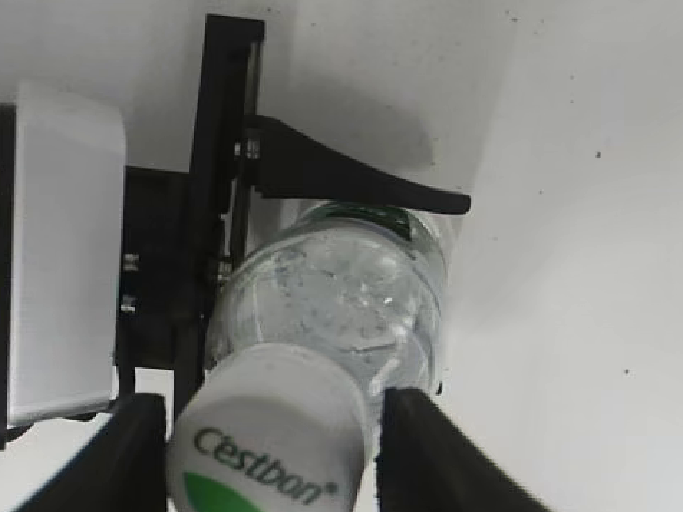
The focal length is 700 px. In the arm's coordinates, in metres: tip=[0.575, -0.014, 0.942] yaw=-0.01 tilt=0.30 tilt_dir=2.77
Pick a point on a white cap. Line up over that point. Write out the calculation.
White cap: pixel (269, 451)
Going straight down, the gripper lands at: (276, 442)
Error right in the picture ~ 0.003 m
Error up in the picture ~ 0.008 m
Picture right, in the arm's axes = (cos(yaw), sin(yaw)) = (cos(-0.01), sin(-0.01)) = (1.000, -0.010)
Picture up, in the arm's axes = (-sin(yaw), cos(yaw)) = (0.010, 1.000)
Move = error right * picture right + error up * picture up = 0.003 * (1.000, -0.010) + 0.008 * (0.010, 1.000) = (0.003, 0.008) m
New position = tip + move = (0.575, -0.014) + (0.003, 0.008) = (0.578, -0.006) m
Distance to move = sqrt(0.003**2 + 0.008**2) = 0.009 m
Lined up to begin with (within 0.02 m)? 0.009 < 0.02, so yes
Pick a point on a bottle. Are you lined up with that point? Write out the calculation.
Bottle: pixel (326, 321)
Going straight down, the gripper lands at: (276, 442)
Error right in the picture ~ 0.002 m
Error up in the picture ~ 0.011 m
Picture right, in the arm's axes = (cos(yaw), sin(yaw)) = (cos(-0.01), sin(-0.01)) = (1.000, -0.010)
Picture up, in the arm's axes = (-sin(yaw), cos(yaw)) = (0.010, 1.000)
Move = error right * picture right + error up * picture up = 0.002 * (1.000, -0.010) + 0.011 * (0.010, 1.000) = (0.002, 0.011) m
New position = tip + move = (0.575, -0.014) + (0.002, 0.011) = (0.577, -0.003) m
Distance to move = sqrt(0.002**2 + 0.011**2) = 0.011 m
Lined up (within 0.02 m)? 0.011 < 0.02, so yes
